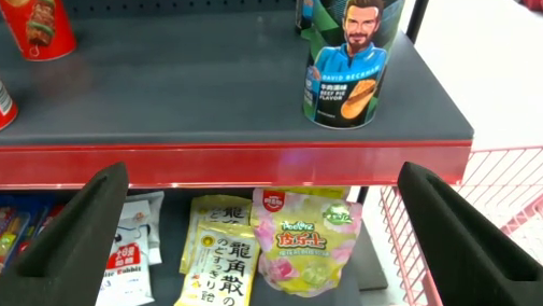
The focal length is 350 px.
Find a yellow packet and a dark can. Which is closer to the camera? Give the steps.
Yellow packet: pixel (217, 283), depth ≈ 67.2 cm
Dark can: pixel (356, 18), depth ≈ 24.3 cm
Depths: 24.3 < 67.2
Answer: dark can
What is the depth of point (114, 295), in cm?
66.5
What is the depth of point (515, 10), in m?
2.290
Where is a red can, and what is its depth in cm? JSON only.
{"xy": [33, 10], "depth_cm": 39.0}
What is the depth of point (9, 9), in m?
0.387
